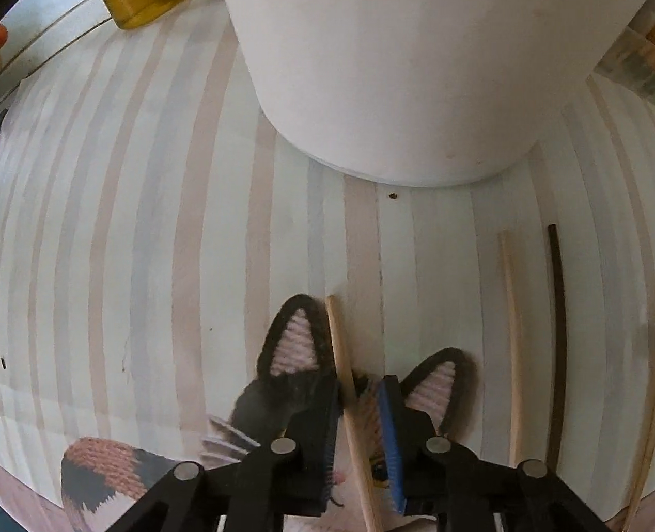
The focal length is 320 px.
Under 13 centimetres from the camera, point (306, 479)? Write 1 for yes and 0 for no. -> 1
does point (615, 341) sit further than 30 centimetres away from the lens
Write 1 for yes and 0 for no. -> 0
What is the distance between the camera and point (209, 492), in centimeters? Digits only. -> 5.8
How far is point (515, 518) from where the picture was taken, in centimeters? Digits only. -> 4.5
